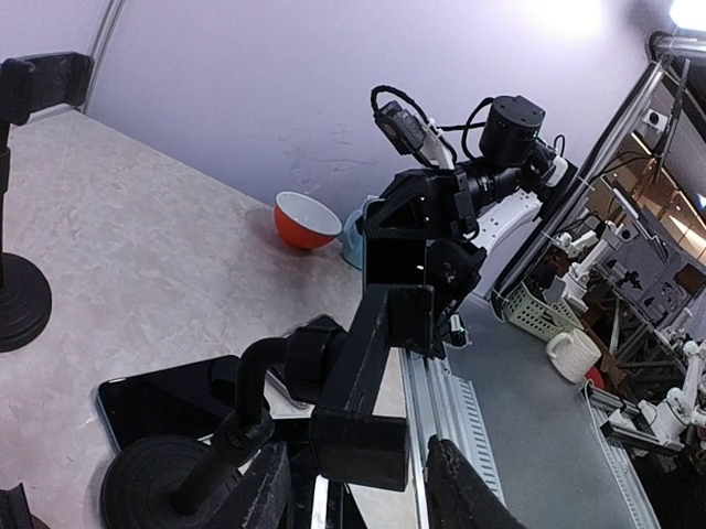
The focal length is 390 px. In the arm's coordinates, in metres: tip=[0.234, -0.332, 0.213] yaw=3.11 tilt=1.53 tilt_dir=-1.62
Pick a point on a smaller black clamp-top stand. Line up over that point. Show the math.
Smaller black clamp-top stand: at (38, 83)
Spot straight below the gripper: (358, 457)
Error right in the image ~ -0.213 m
Error up in the image ~ 0.131 m
Image right, in the arm's axes = (cos(yaw), sin(yaw)) = (cos(3.11), sin(3.11)) = (-1.000, 0.032)
Image up, in the arm's axes = (-sin(yaw), cos(yaw)) = (-0.032, -1.000)
Move = error right * image right + error up * image up = -0.213 * (-1.000, 0.032) + 0.131 * (-0.032, -1.000) = (0.209, -0.138) m
New position = tip + move = (0.234, -0.332) + (0.209, -0.138) = (0.443, -0.470) m
Length of the move = sqrt(0.209**2 + (-0.138)**2) = 0.250 m
Lined up before the move (within 0.02 m)? 0.250 >= 0.02, so no
